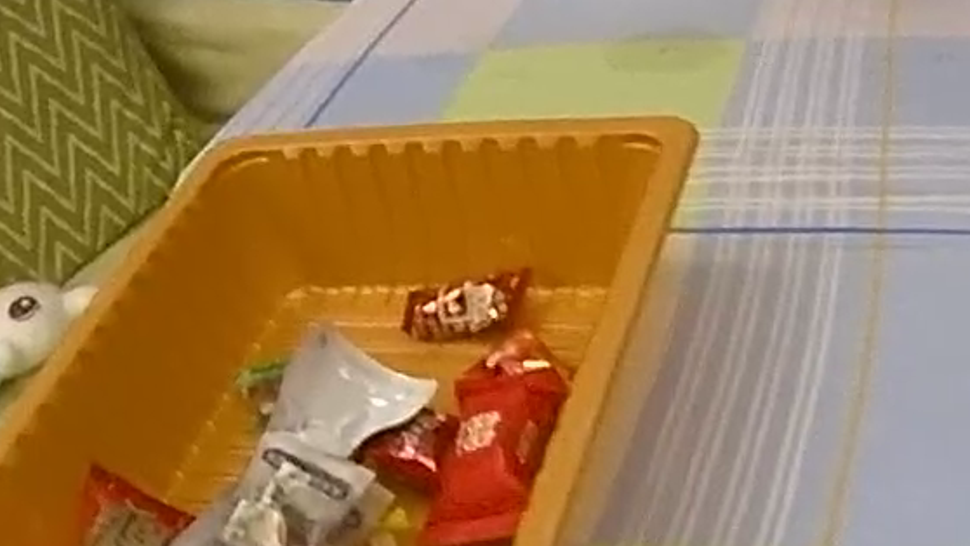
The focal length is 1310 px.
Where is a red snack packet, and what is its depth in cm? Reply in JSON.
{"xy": [447, 310], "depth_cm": 50.6}
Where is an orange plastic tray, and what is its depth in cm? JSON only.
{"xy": [282, 232], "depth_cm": 54.6}
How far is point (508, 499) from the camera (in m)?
0.417
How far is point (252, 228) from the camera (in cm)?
53.9
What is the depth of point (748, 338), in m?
0.489
